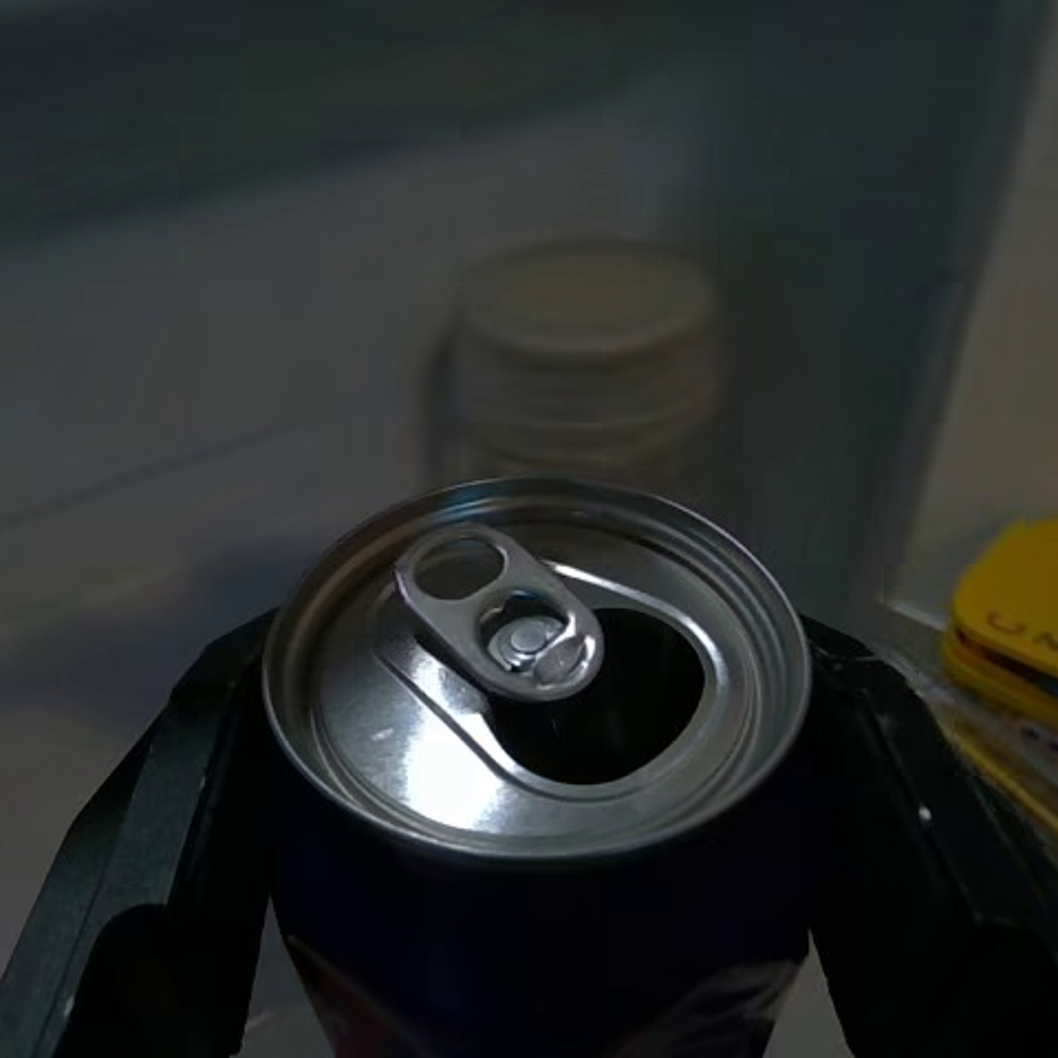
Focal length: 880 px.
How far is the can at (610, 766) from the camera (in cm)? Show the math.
Real size: about 4.6 cm
Endpoints: (281, 771), (802, 764)
Size in pixels = sqrt((802 - 281)^2 + (771 - 764)^2) = 521 px
Depth = focal length * real size / size in pixels = 880 * 4.6 / 521 = 7.8 cm
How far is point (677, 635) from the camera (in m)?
0.080
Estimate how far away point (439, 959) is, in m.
0.065
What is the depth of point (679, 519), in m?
0.085
